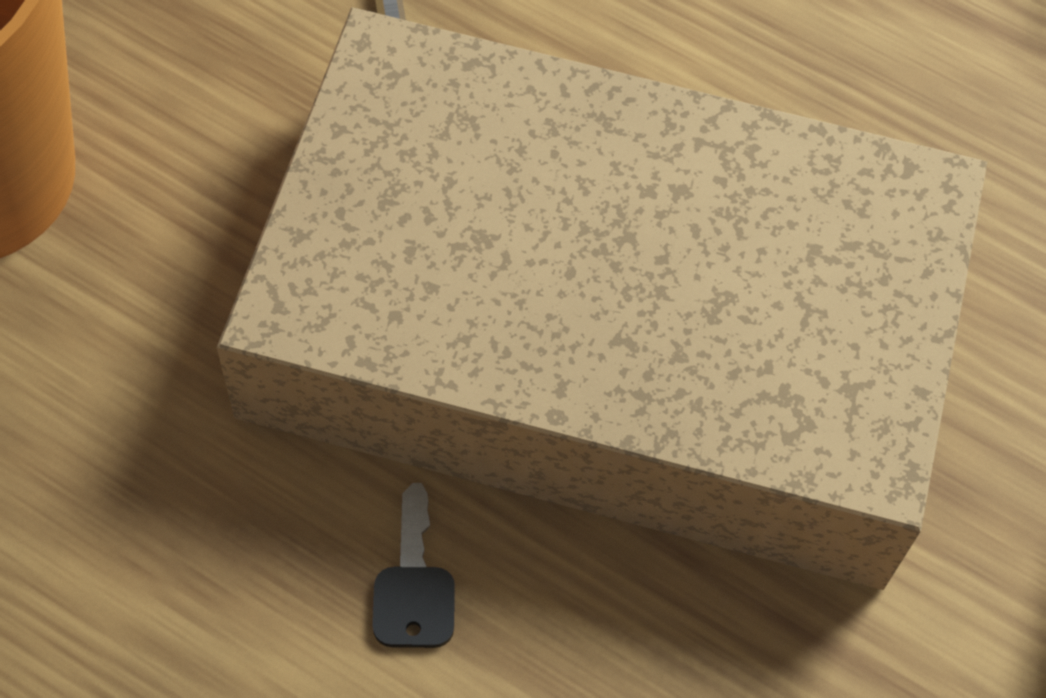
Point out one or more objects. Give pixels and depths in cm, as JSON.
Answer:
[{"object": "key", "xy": [413, 587], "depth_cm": 46.9}]

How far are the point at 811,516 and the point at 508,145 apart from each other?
127 mm

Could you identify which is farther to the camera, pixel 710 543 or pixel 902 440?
pixel 710 543

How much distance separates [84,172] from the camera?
52.6 centimetres

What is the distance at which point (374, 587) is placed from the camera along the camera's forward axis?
0.47 m

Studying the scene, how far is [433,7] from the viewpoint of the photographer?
558mm

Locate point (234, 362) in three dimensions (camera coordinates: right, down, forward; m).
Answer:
(-0.073, 0.003, 0.459)

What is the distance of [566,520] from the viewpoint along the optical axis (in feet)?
1.58

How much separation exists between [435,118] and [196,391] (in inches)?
3.91

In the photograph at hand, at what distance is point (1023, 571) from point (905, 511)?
6.0cm

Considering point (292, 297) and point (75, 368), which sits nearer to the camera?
point (292, 297)

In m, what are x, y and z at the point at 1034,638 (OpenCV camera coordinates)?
(0.133, 0.076, 0.472)

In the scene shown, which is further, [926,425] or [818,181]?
[818,181]

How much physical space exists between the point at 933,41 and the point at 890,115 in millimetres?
32

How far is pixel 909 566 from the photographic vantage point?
0.48m

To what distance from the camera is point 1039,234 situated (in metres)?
0.53

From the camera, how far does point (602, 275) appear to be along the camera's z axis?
46.7cm

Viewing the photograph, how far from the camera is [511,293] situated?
1.519ft
